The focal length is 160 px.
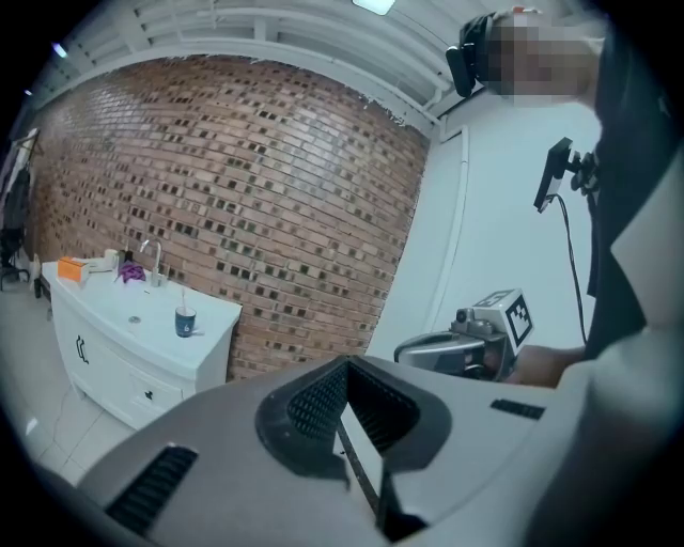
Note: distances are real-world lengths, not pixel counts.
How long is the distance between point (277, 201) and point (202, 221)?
0.420 m

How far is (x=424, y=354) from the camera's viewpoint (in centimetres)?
16.2

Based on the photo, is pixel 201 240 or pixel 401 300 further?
pixel 401 300

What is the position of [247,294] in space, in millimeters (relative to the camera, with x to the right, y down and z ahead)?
(-525, 106, 790)

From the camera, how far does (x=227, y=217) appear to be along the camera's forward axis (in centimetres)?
70.6

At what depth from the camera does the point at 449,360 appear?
15.2 centimetres

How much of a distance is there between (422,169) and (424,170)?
21 mm

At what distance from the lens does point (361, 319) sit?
103.2 centimetres

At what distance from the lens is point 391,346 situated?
901mm

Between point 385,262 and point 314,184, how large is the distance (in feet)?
2.104

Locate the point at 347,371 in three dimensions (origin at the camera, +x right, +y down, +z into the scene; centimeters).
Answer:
(0.2, 6.6, 10.0)

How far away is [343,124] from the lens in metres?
0.824

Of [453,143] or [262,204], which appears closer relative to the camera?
[262,204]

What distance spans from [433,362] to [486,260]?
0.636 metres

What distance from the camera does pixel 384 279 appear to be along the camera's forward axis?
3.434ft

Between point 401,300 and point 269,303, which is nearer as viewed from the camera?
point 269,303

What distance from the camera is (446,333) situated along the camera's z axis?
21.4 centimetres

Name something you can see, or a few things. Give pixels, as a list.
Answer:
- cup (185, 321)
